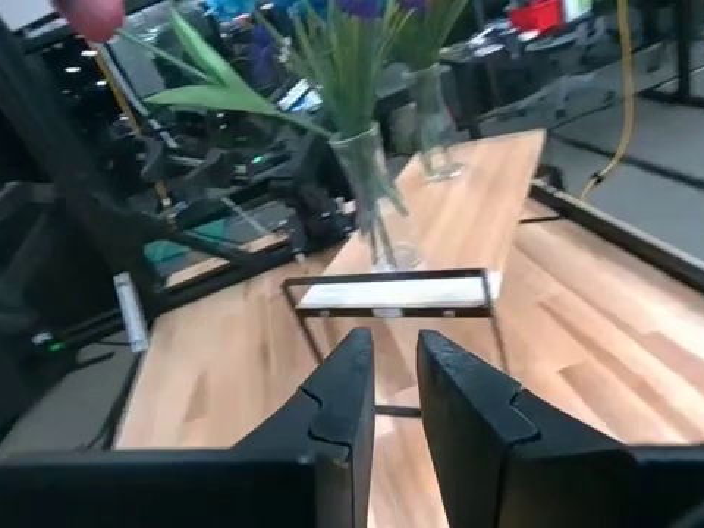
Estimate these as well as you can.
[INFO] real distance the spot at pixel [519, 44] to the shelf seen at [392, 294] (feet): 7
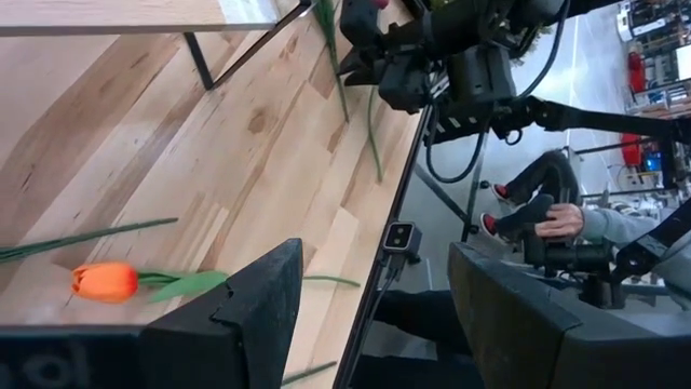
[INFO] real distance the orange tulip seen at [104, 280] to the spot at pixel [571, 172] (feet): 9
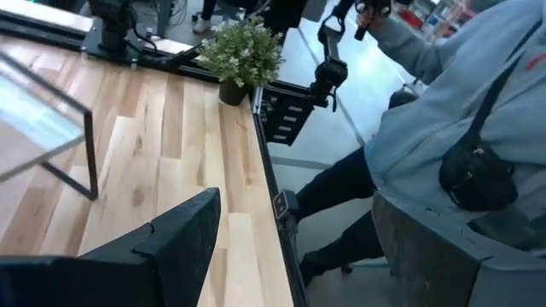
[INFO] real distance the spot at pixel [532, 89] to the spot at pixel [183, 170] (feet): 2
